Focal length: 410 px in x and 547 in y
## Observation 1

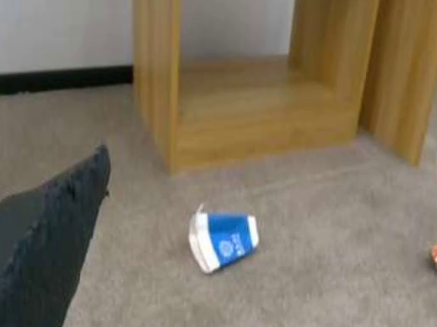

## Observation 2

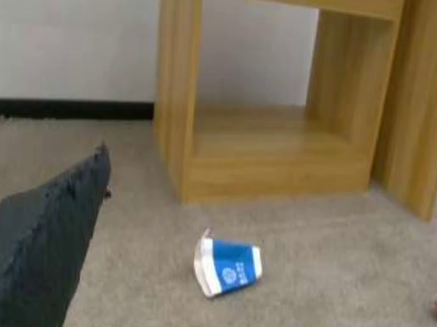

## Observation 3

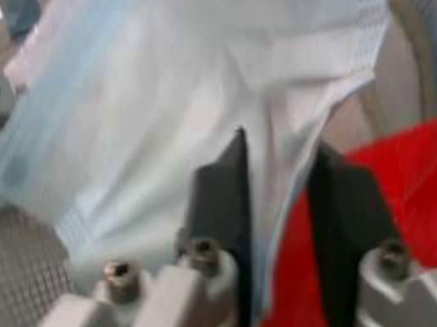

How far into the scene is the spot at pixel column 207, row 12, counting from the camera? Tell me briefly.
It's roughly 14.9 cm from the lens.
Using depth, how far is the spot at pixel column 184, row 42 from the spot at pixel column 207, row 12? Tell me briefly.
Somewhere around 1.2 cm.
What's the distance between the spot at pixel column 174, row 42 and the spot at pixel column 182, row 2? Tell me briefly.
Somewhere around 1.1 cm.
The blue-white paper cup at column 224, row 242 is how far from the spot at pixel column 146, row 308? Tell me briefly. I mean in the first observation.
It comes to 16.4 cm.
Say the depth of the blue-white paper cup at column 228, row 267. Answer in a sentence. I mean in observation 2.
The blue-white paper cup at column 228, row 267 sits about 75.7 cm away.
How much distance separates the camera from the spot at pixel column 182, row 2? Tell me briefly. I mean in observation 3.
Looks like 14.9 cm.
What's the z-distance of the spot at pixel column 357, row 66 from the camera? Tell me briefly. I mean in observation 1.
Depth: 111.8 cm.
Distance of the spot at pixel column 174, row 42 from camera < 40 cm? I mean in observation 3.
yes
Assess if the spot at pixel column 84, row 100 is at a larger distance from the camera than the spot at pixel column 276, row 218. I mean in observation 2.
yes
